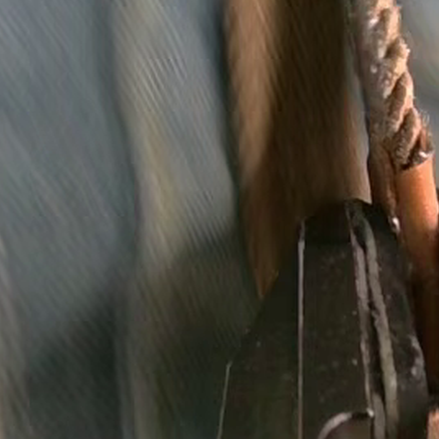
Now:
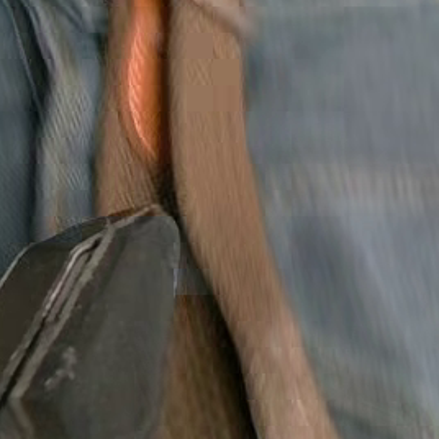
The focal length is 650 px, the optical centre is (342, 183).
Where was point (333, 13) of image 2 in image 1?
out of view
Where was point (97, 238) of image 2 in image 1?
on the gripper
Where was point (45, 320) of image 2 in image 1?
on the gripper
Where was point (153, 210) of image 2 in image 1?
on the gripper
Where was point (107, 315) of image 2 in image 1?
on the gripper
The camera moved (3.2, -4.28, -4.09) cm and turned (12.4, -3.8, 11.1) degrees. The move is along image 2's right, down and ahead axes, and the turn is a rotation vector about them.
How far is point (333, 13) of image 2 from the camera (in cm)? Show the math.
In image 1: out of view, so can't triangulate
Estimated depth ≈ 23.8 cm
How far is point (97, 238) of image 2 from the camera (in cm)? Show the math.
In image 1: it moves with the camera, so can't triangulate
Estimated depth ≈ 7.8 cm
